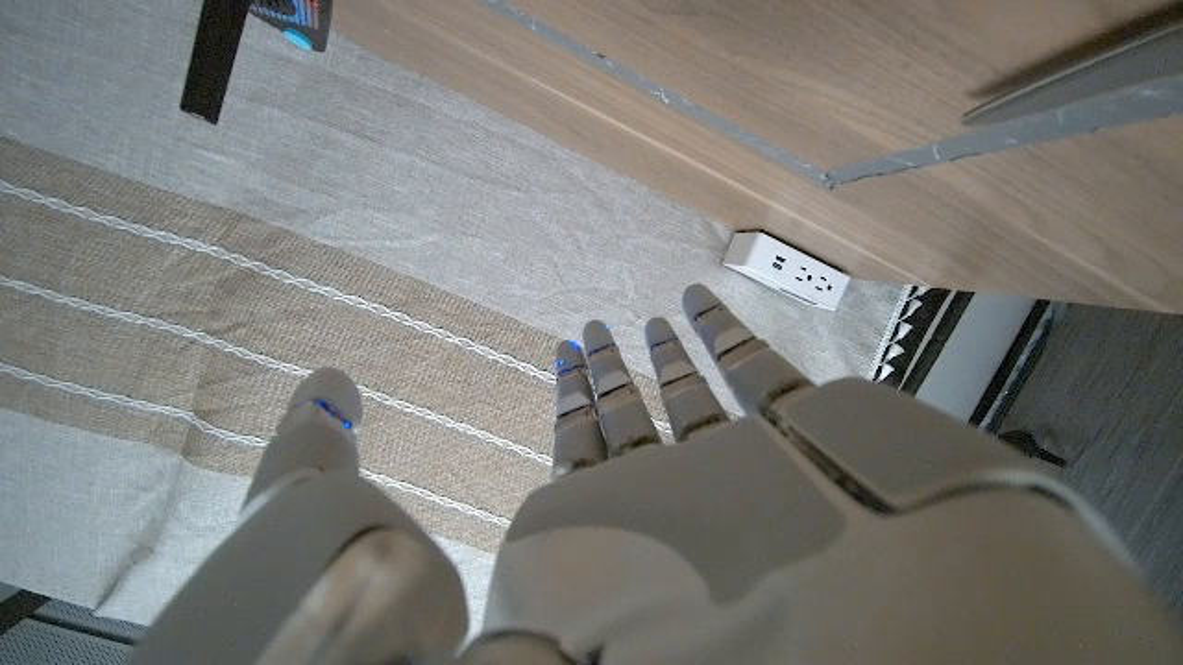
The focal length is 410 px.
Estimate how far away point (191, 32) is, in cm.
48.2
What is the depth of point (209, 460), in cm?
56.0
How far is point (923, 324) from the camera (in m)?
0.575
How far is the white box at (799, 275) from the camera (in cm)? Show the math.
Real size ≈ 15.3 cm
Edges: (730, 244), (843, 295)
Apparent size = √((843 - 730)² + (295 - 244)²) = 124 px
Distance = focal length × real size / apparent size = 410 × 15.3 / 124 = 50.6 cm
